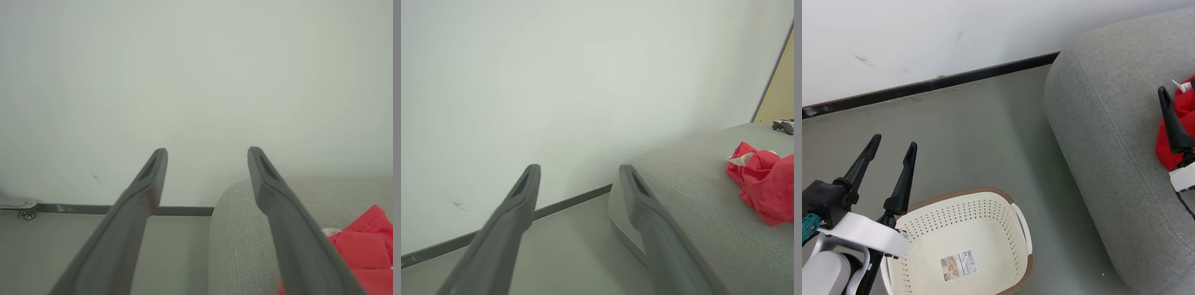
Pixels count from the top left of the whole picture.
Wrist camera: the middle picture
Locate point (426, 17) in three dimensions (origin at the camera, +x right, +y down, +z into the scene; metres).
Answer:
(-0.388, -0.297, 0.415)

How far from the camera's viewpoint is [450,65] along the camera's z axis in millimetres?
474

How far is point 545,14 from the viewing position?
0.557 metres

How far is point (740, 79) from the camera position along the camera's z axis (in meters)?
1.374

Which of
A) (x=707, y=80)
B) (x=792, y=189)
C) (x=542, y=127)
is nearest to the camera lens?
(x=792, y=189)

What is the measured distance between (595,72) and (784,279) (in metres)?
0.721

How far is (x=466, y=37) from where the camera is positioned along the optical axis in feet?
1.551

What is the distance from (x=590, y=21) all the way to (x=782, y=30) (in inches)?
64.04

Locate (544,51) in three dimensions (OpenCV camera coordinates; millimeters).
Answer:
(-159, -289, 596)

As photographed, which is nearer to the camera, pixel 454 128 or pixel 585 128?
pixel 454 128

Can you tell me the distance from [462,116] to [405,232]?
16.00 inches

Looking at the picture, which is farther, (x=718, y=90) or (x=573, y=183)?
(x=718, y=90)

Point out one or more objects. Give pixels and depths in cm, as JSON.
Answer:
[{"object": "wall", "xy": [444, 82], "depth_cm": 47.9}]

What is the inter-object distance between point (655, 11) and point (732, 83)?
34.85 inches

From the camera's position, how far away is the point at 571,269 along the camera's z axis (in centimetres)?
64.4

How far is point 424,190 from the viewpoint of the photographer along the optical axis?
529 millimetres

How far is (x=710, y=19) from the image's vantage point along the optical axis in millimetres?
936

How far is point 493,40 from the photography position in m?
0.508
